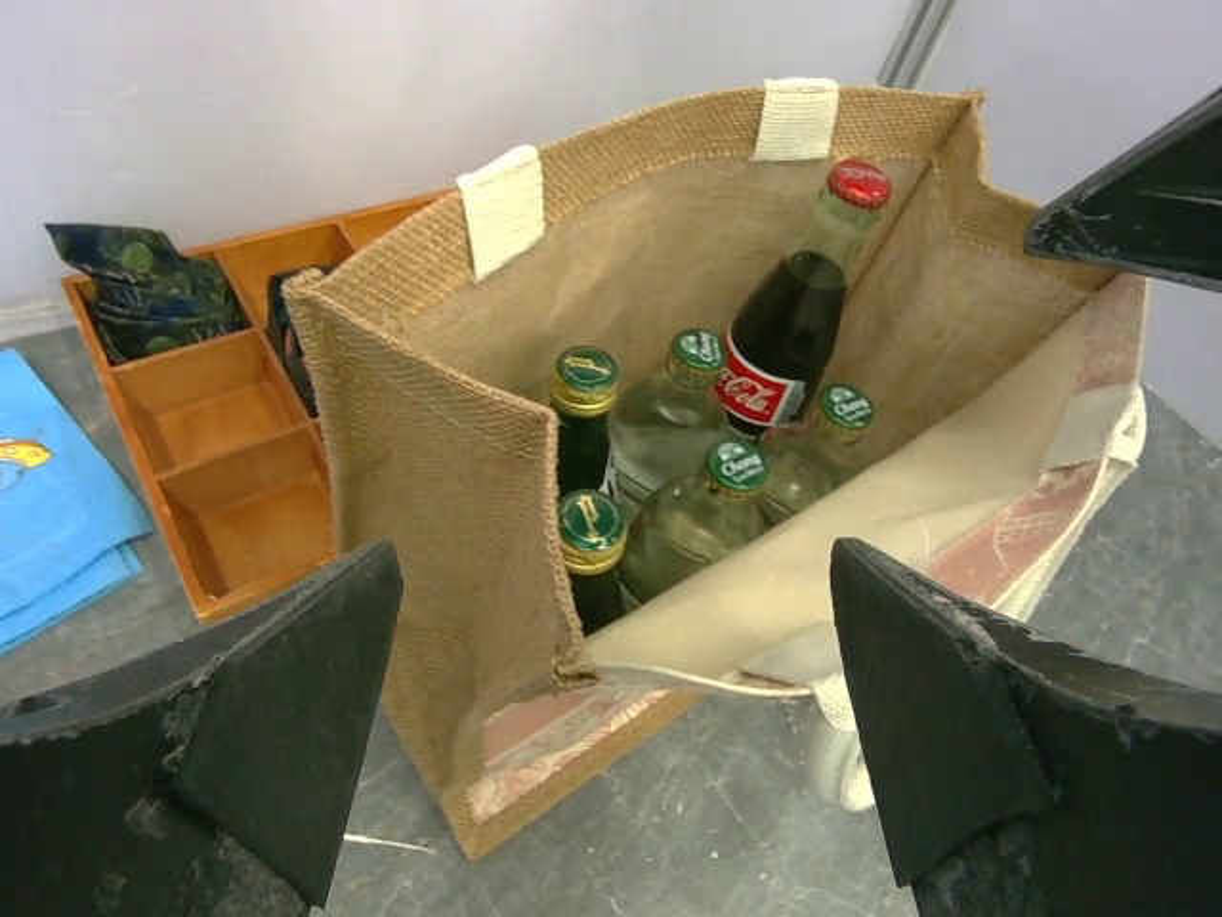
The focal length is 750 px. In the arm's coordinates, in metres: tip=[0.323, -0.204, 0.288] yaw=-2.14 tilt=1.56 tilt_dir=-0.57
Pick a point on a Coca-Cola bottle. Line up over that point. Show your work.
Coca-Cola bottle: pixel (783, 333)
Going straight down, the gripper lands at: (517, 846)
Gap right in the picture ≈ 0.100 m
Gap up in the picture ≈ 0.196 m
Picture right, in the arm's axes = (cos(yaw), sin(yaw)) = (cos(-2.14), sin(-2.14)) = (-0.539, -0.842)
Picture up, in the arm's axes = (-sin(yaw), cos(yaw)) = (0.842, -0.539)
Move = gap right × picture right + gap up × picture up = 0.100 × (-0.539, -0.842) + 0.196 × (0.842, -0.539) = (0.111, -0.190) m
Target = tip + move = (0.323, -0.204) + (0.111, -0.190) = (0.434, -0.394) m
Distance to move = √(0.111² + (-0.190)²) = 0.220 m
Lined up before moving (within 0.02 m)? 0.220 ≥ 0.02, so no
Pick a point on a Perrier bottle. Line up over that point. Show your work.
Perrier bottle: pixel (583, 373)
Going straight down, the gripper lands at: (517, 846)
Gap right in the picture ≈ 0.002 m
Gap up in the picture ≈ 0.132 m
Picture right, in the arm's axes = (cos(yaw), sin(yaw)) = (cos(-2.14), sin(-2.14)) = (-0.539, -0.842)
Picture up, in the arm's axes = (-sin(yaw), cos(yaw)) = (0.842, -0.539)
Move = gap right × picture right + gap up × picture up = 0.002 × (-0.539, -0.842) + 0.132 × (0.842, -0.539) = (0.110, -0.073) m
Target = tip + move = (0.323, -0.204) + (0.110, -0.073) = (0.433, -0.277) m
Distance to move = √(0.110² + (-0.073)²) = 0.132 m
Lined up before moving (within 0.02 m)? 0.132 ≥ 0.02, so no
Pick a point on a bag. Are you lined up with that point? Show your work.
Bag: pixel (625, 234)
Going straight down, the gripper lands at: (517, 846)
Gap right in the picture ≈ 0.015 m
Gap up in the picture ≈ 0.202 m
Picture right, in the arm's axes = (cos(yaw), sin(yaw)) = (cos(-2.14), sin(-2.14)) = (-0.539, -0.842)
Picture up, in the arm's axes = (-sin(yaw), cos(yaw)) = (0.842, -0.539)
Move = gap right × picture right + gap up × picture up = 0.015 × (-0.539, -0.842) + 0.202 × (0.842, -0.539) = (0.162, -0.122) m
Target = tip + move = (0.323, -0.204) + (0.162, -0.122) = (0.485, -0.326) m
Distance to move = √(0.162² + (-0.122)²) = 0.203 m
Lined up (within 0.02 m)? 0.203 ≥ 0.02, so no
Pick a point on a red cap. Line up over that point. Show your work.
Red cap: pixel (860, 182)
Going straight down, the gripper lands at: (517, 846)
Gap right in the picture ≈ 0.108 m
Gap up in the picture ≈ 0.206 m
Picture right, in the arm's axes = (cos(yaw), sin(yaw)) = (cos(-2.14), sin(-2.14)) = (-0.539, -0.842)
Picture up, in the arm's axes = (-sin(yaw), cos(yaw)) = (0.842, -0.539)
Move = gap right × picture right + gap up × picture up = 0.108 × (-0.539, -0.842) + 0.206 × (0.842, -0.539) = (0.115, -0.202) m
Target = tip + move = (0.323, -0.204) + (0.115, -0.202) = (0.438, -0.406) m
Distance to move = √(0.115² + (-0.202)²) = 0.232 m
Lined up before moving (within 0.02 m)? 0.232 ≥ 0.02, so no
